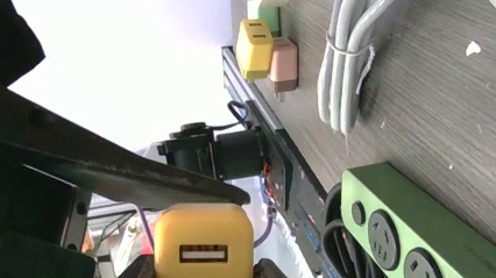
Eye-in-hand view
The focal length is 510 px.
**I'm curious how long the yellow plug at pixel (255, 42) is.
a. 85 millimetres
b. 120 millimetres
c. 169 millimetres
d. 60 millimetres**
d. 60 millimetres

